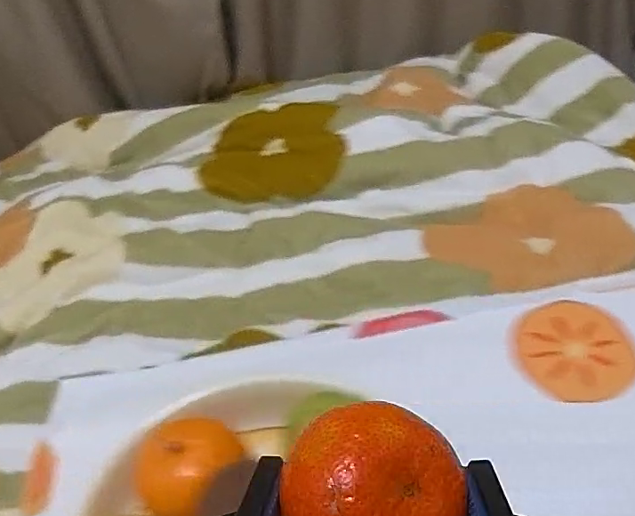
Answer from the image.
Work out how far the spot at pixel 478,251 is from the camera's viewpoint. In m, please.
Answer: ~0.667 metres
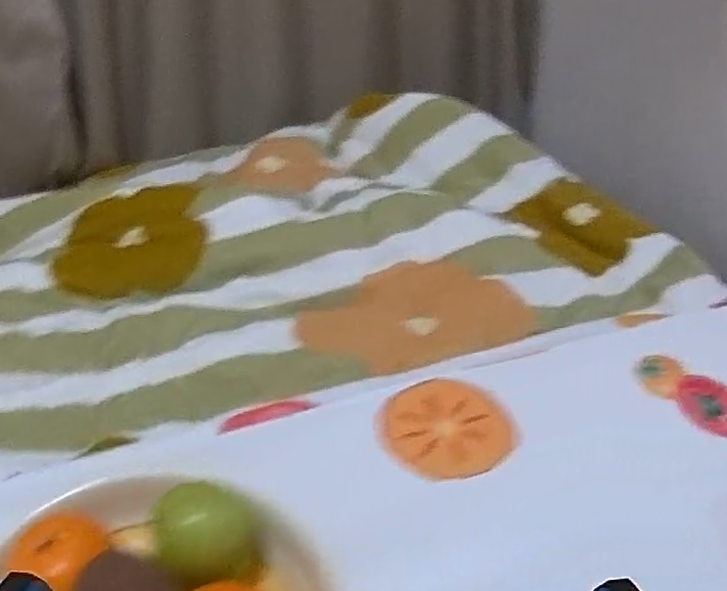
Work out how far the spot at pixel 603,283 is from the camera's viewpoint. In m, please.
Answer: ~0.830 metres
